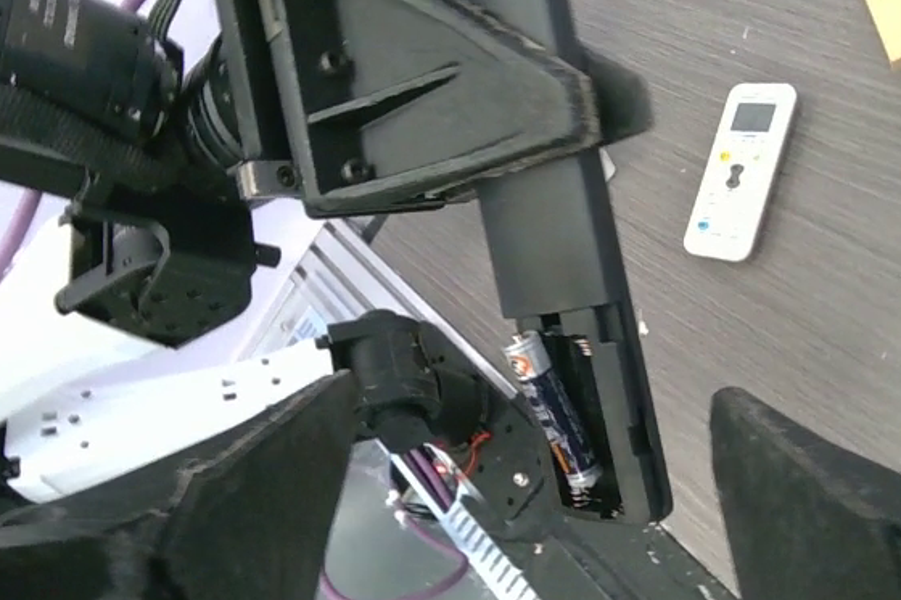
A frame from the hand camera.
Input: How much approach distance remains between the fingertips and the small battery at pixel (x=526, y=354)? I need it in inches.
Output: 0.9
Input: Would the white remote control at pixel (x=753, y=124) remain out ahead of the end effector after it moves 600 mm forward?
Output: No.
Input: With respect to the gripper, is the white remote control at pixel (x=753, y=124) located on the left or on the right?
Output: right
